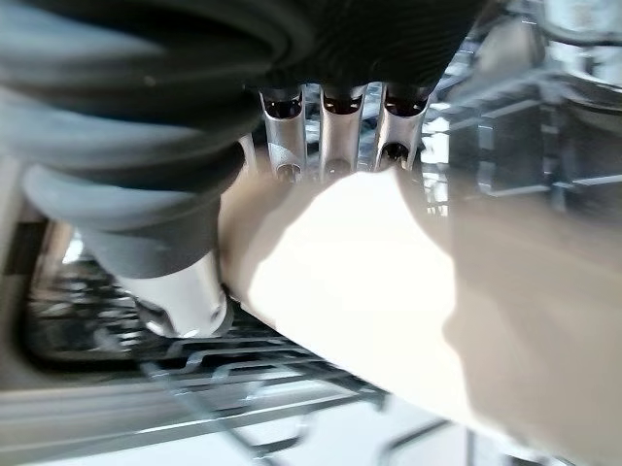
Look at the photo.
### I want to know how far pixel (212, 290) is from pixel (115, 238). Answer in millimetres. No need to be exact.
46 mm

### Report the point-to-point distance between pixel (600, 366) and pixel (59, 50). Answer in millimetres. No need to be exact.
144 mm

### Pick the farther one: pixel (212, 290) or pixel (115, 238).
pixel (212, 290)

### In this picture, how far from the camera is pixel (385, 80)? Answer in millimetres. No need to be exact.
73 mm

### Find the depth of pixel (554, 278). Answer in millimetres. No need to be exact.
101 mm

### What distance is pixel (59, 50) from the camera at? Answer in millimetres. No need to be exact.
40 mm

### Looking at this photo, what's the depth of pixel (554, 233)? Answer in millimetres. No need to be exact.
110 mm

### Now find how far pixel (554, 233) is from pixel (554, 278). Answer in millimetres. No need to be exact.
19 mm

